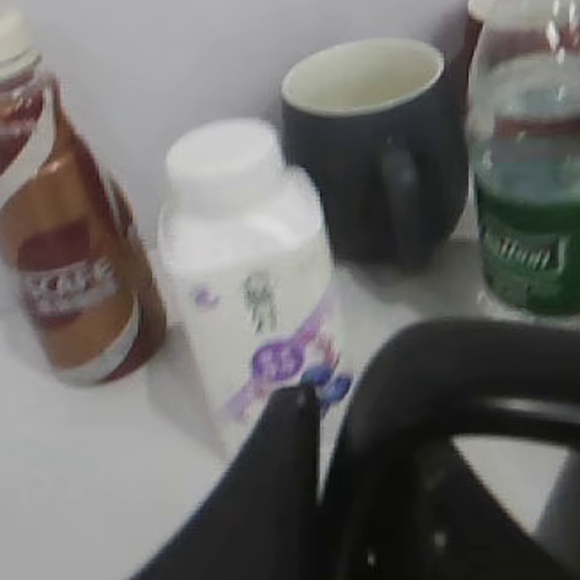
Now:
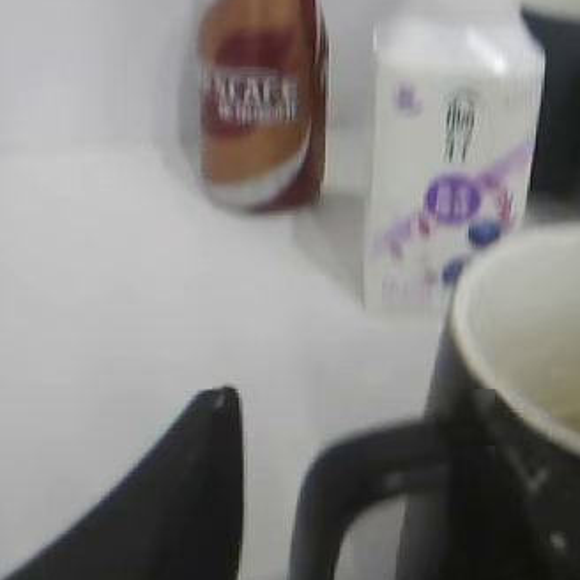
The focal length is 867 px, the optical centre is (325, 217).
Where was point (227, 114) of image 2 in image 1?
[47, 310]
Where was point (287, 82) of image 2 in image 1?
[97, 263]
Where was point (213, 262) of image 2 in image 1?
[79, 458]
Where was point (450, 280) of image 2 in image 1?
hidden
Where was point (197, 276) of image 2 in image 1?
[66, 482]
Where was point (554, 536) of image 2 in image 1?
on the gripper
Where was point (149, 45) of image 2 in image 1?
out of view
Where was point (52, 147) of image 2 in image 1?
out of view
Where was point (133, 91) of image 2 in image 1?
out of view
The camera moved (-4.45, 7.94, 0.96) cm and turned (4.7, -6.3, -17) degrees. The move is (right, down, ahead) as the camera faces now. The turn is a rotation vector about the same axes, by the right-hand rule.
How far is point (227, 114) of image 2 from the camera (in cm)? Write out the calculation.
Same point in image 1: (47, 310)
Lens distortion: small
Corrected for the turn = (47, 310) rotated by (-4.7, 6.3, 17) degrees = (121, 308)
Disparity in y = 308 − 114 = 194 px
Pixels from centre = 308 − 217 = 91 px
Depth = (focal length × move down − pixels from centre × move ahead) / disparity = (867 × 7.94 − 91 × 0.96) / 194 = (6883.98 − 87.36) / 194 = 6796.62 / 194 = 35.0 cm
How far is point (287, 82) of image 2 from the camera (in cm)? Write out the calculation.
Same point in image 1: (97, 263)
Lens distortion: small
Corrected for the turn = (97, 263) rotated by (-4.7, 6.3, 17) degrees = (181, 278)
Disparity in y = 278 − 82 = 196 px
Pixels from centre = 278 − 217 = 61 px
Depth = (focal length × move down − pixels from centre × move ahead) / disparity = (867 × 7.94 − 61 × 0.96) / 196 = (6883.98 − 58.56) / 196 = 6825.42 / 196 = 34.8 cm
